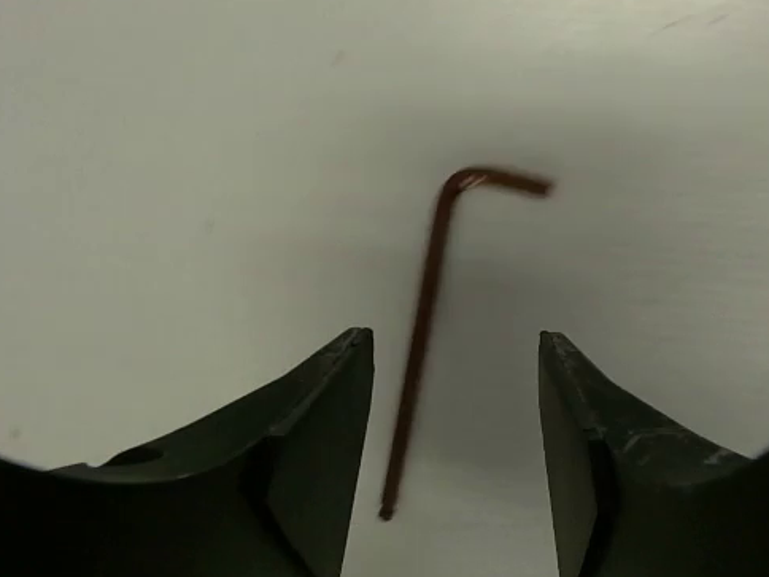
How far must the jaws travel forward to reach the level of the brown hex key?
62 mm
